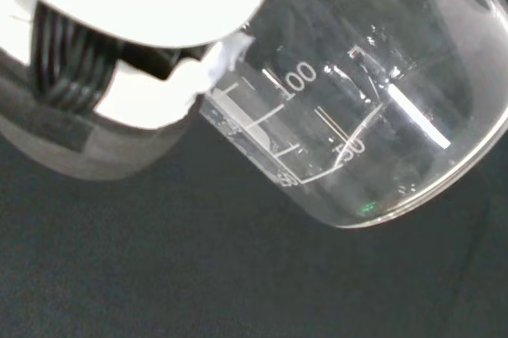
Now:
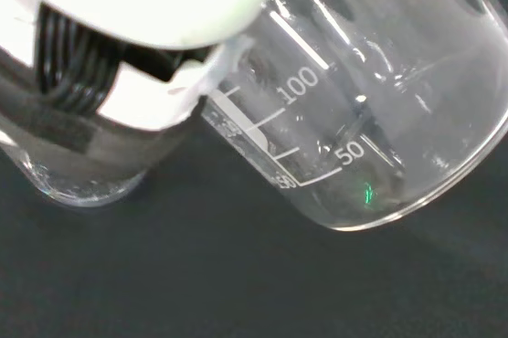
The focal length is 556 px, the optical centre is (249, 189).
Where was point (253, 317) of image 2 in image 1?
[255, 185]
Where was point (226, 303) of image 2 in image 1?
[230, 171]
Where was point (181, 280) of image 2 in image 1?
[188, 147]
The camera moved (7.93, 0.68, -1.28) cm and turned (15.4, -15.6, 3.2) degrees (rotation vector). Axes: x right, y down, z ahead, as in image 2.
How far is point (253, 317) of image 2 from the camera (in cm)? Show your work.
Match in image 1: (255, 185)
Lens distortion: small
Corrected for the turn = (255, 185) rotated by (-15.4, 15.6, -3.2) degrees = (419, 337)
Shift in x = 419 - 253 = 166 px
Pixels from centre = 419 - 249 = 170 px
Depth = (focal length * move right - pixels from centre * move ahead) / shift = (556 * 7.93 - 170 * (-1.28)) / 166 = (4409.08 - (-217.6)) / 166 = 4626.68 / 166 = 27.9 cm
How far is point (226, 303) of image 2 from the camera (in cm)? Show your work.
Match in image 1: (230, 171)
Lens distortion: small
Corrected for the turn = (230, 171) rotated by (-15.4, 15.6, -3.2) degrees = (390, 322)
Shift in x = 390 - 226 = 164 px
Pixels from centre = 390 - 249 = 141 px
Depth = (focal length * move right - pixels from centre * move ahead) / shift = (556 * 7.93 - 141 * (-1.28)) / 164 = (4409.08 - (-180.48)) / 164 = 4589.56 / 164 = 28.0 cm
